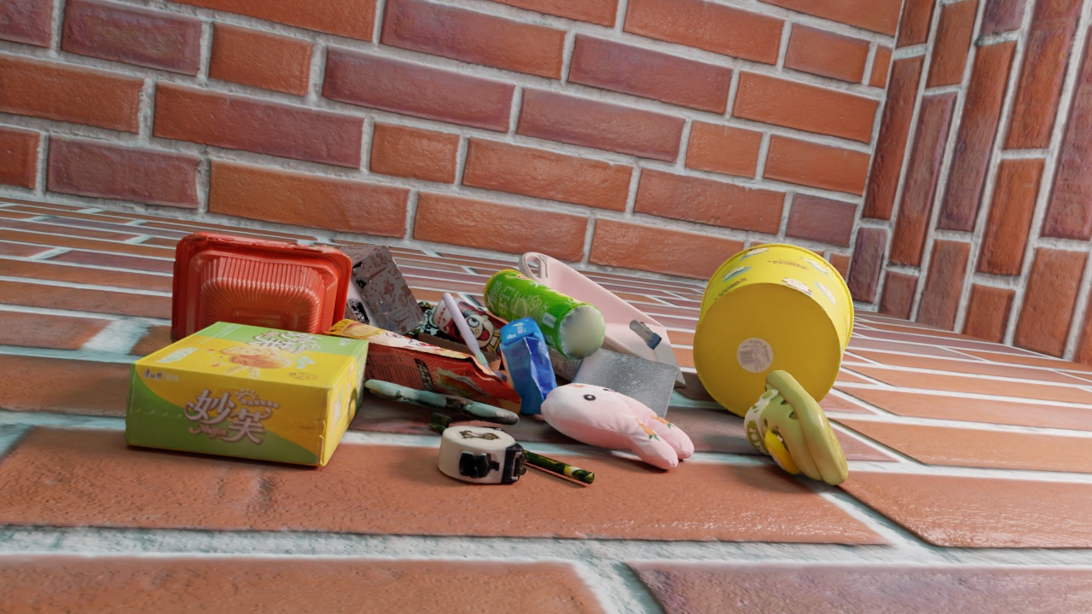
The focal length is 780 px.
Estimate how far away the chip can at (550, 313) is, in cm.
102.2
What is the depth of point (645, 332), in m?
1.17
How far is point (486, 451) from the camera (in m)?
0.65
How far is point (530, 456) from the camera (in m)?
0.72
